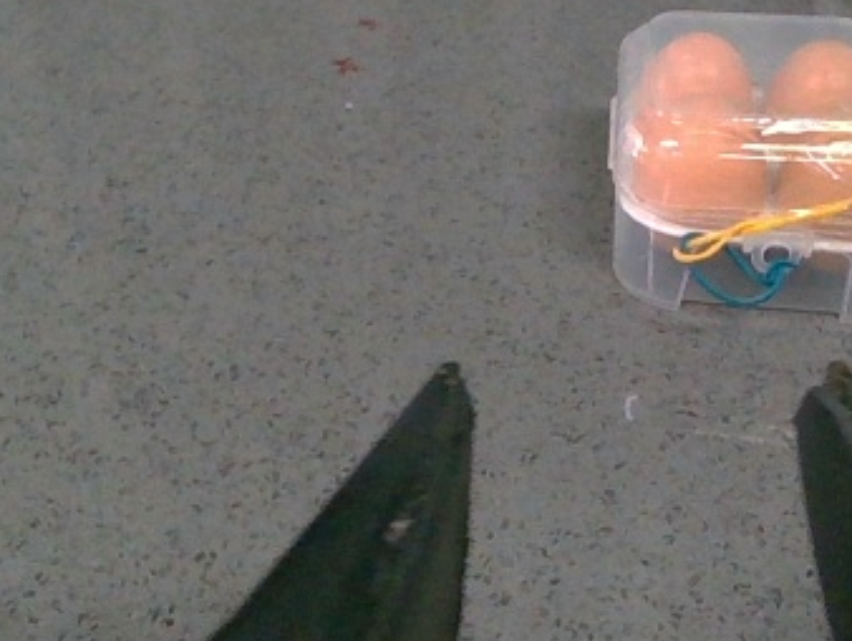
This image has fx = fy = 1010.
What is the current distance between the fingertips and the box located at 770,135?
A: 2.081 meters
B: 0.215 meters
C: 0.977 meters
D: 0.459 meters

B

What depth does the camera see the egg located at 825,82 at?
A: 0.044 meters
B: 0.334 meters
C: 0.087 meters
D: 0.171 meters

B

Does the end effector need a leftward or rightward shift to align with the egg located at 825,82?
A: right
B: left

A

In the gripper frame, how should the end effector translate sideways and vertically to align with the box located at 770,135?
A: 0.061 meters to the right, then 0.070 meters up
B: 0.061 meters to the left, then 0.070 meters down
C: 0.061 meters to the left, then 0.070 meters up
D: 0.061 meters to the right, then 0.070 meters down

D

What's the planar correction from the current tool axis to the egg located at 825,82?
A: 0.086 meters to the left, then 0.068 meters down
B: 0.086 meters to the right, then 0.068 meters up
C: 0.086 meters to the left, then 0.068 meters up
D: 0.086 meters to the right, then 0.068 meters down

D

